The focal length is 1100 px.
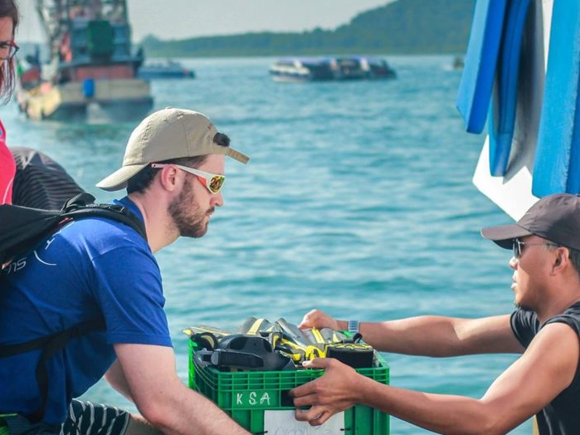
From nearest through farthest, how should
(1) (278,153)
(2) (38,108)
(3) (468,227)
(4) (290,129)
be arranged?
(3) (468,227) < (1) (278,153) < (4) (290,129) < (2) (38,108)

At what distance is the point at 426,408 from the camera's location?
3.10 m

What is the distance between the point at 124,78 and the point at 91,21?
3956mm

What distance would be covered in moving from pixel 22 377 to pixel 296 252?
1771 cm

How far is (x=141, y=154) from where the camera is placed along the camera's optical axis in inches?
128

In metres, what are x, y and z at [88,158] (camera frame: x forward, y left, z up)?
(42.20, 7.81, 2.27)

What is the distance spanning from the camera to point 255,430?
3104 mm

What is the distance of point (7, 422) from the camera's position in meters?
2.93

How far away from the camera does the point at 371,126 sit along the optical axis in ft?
177

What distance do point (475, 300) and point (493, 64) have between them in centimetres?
1161

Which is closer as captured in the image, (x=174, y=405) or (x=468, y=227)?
(x=174, y=405)

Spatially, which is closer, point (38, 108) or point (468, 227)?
point (468, 227)

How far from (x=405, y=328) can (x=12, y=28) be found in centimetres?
185

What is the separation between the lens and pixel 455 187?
30660 mm

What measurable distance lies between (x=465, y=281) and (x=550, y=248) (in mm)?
14858

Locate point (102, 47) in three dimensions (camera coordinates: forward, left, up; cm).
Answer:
(6203, 1064, 965)

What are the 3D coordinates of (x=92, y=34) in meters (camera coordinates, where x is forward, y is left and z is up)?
(61.94, 11.20, 10.39)

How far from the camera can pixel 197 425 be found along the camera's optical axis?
9.73 ft

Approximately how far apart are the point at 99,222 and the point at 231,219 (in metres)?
21.5

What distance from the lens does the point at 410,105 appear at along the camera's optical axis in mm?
71021

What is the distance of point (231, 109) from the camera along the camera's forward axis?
2838 inches

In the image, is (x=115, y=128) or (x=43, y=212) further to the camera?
(x=115, y=128)

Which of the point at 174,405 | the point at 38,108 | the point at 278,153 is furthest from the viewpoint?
the point at 38,108
